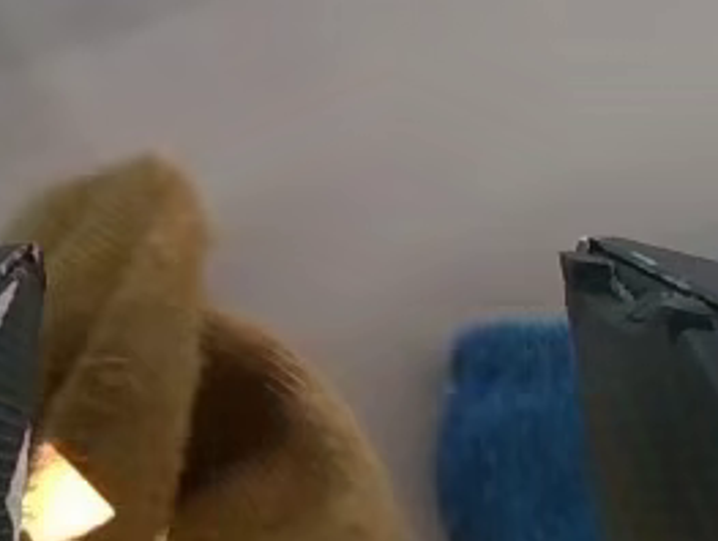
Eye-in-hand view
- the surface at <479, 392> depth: 18.4 centimeters
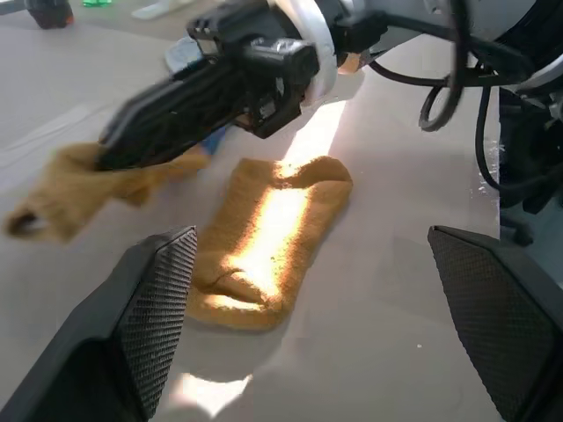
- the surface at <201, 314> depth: 20.5 centimeters
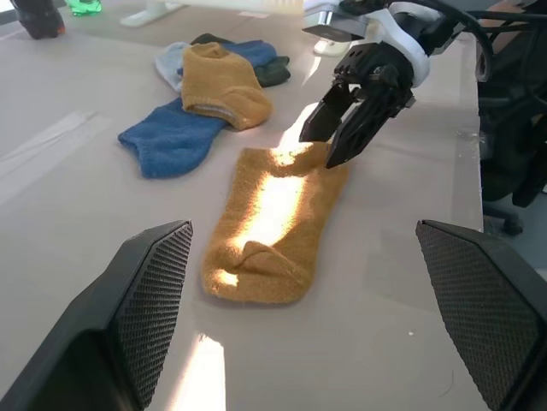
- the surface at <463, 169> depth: 31.1 centimeters
